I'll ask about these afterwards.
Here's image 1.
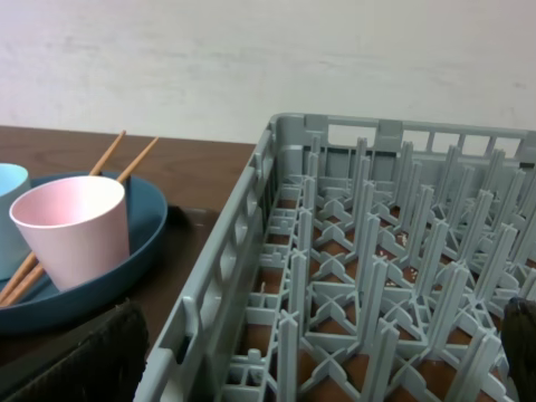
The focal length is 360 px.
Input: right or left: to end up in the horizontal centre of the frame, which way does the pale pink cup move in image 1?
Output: Right
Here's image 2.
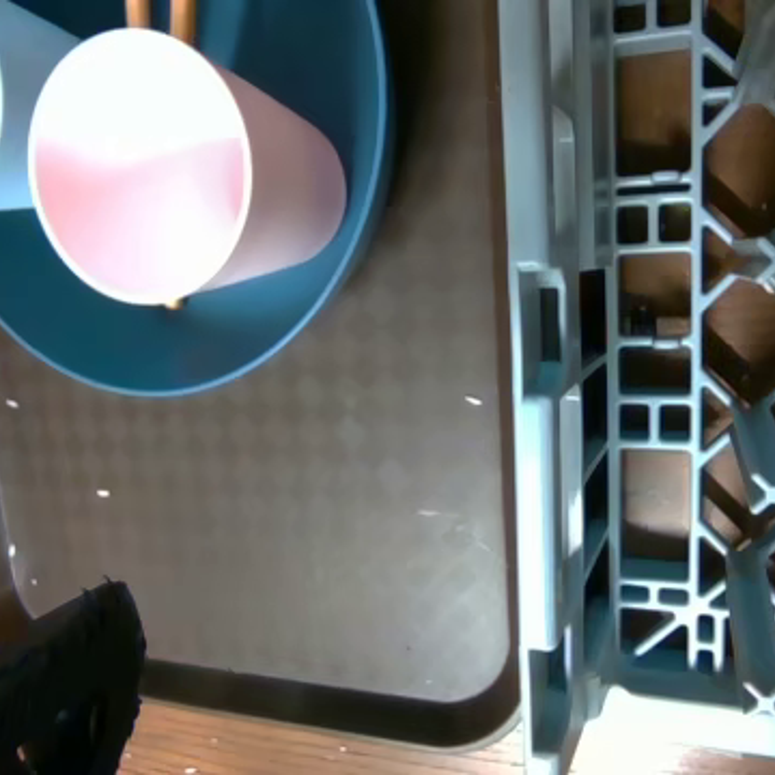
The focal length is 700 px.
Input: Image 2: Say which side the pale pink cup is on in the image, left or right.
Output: Left
